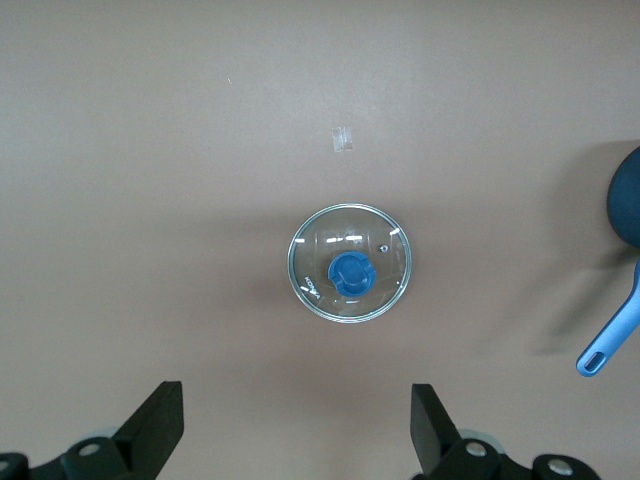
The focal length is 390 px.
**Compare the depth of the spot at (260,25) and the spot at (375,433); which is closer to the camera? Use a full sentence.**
Between the spot at (260,25) and the spot at (375,433), the one more in the foreground is the spot at (260,25).

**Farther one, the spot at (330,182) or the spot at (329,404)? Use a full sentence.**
Of the spot at (330,182) and the spot at (329,404), the one sitting further away is the spot at (329,404).

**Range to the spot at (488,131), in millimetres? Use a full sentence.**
The camera is separated from the spot at (488,131) by 501 mm.

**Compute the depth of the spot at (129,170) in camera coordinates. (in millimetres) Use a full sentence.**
The depth of the spot at (129,170) is 513 mm.

